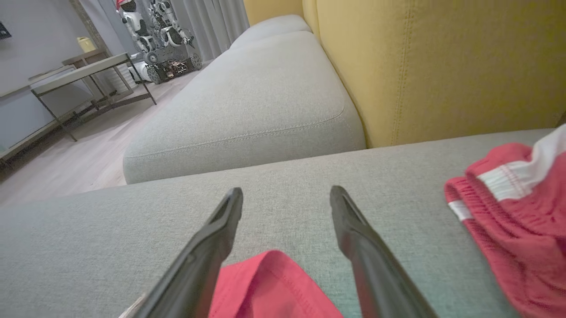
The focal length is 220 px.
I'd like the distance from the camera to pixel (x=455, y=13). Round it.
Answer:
Maybe 25 cm.
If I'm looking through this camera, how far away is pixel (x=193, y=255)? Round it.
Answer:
Close to 7 cm.
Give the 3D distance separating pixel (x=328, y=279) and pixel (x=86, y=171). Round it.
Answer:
About 165 cm apart.
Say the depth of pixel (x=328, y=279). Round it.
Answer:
About 14 cm from the camera.
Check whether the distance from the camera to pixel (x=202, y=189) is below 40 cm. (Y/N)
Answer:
Y
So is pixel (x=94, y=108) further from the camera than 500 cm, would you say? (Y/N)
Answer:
N
